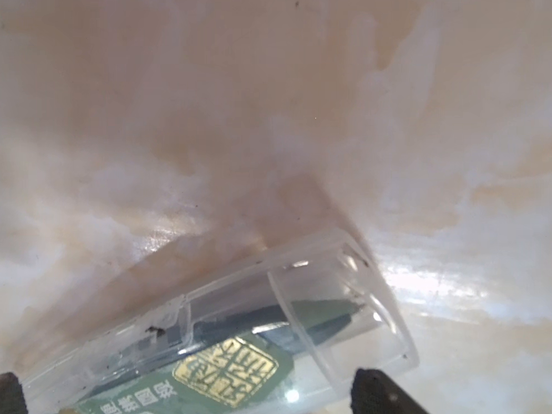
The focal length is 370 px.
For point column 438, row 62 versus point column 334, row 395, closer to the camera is point column 438, row 62.
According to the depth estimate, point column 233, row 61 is 3.3 in from the camera.
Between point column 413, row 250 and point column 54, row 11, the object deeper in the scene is point column 413, row 250.
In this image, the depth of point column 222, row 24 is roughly 3.1 in.
